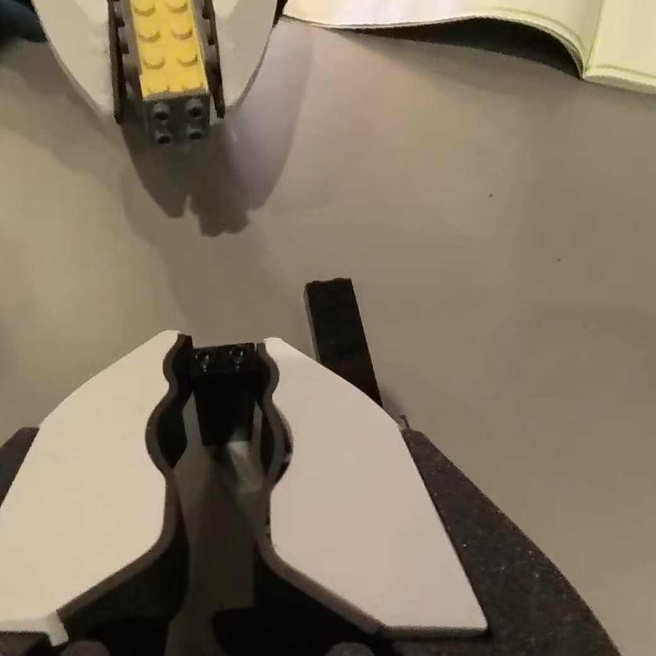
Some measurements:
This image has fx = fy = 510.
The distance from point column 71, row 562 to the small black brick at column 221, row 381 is 6.2 centimetres.
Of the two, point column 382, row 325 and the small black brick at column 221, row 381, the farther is point column 382, row 325.
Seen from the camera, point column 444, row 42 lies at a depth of 26.6 centimetres.
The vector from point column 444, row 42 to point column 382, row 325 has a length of 15.5 centimetres.
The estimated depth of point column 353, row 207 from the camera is 21.1 centimetres.
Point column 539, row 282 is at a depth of 20.3 centimetres.
